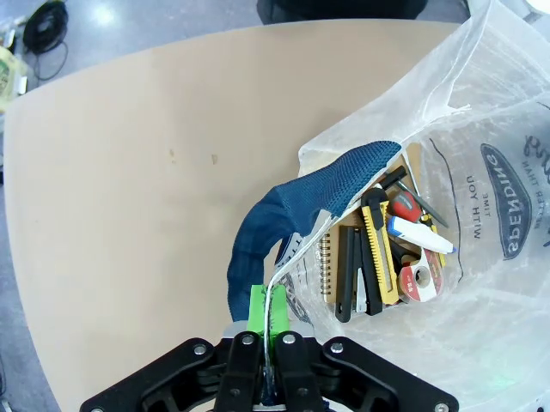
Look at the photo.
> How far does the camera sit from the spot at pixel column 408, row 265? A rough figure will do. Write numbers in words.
thirty-five centimetres
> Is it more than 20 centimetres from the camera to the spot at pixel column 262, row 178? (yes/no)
yes
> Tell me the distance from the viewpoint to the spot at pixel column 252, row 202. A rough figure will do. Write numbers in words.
forty centimetres
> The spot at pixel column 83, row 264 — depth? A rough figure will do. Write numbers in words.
thirty-eight centimetres
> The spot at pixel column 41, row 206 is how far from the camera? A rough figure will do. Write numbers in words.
thirty-eight centimetres
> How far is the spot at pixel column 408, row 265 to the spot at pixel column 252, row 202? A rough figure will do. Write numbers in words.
twenty-one centimetres
